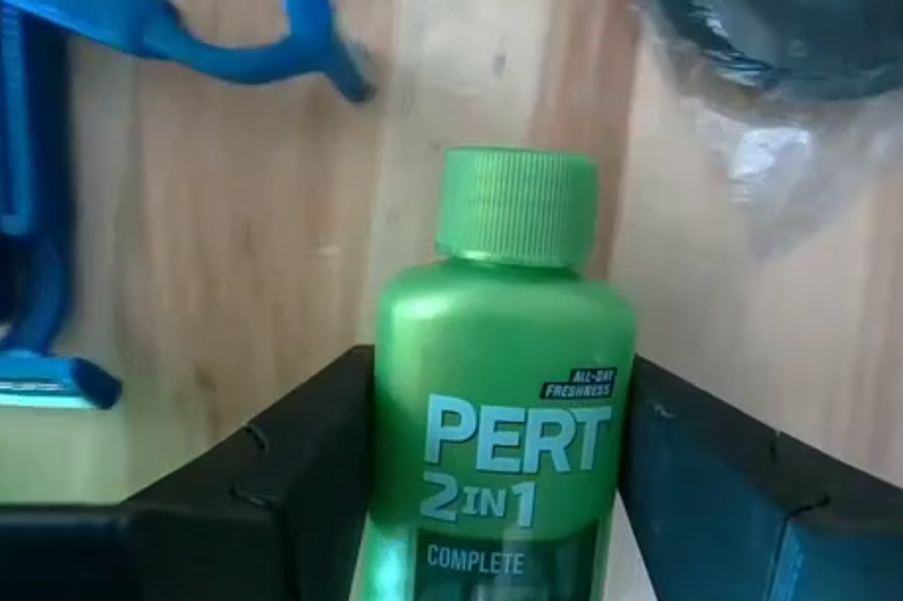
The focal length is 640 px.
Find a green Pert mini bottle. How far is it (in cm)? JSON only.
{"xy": [503, 333], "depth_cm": 8.3}
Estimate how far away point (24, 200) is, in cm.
10.4
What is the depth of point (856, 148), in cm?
11.7
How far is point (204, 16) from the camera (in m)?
0.112
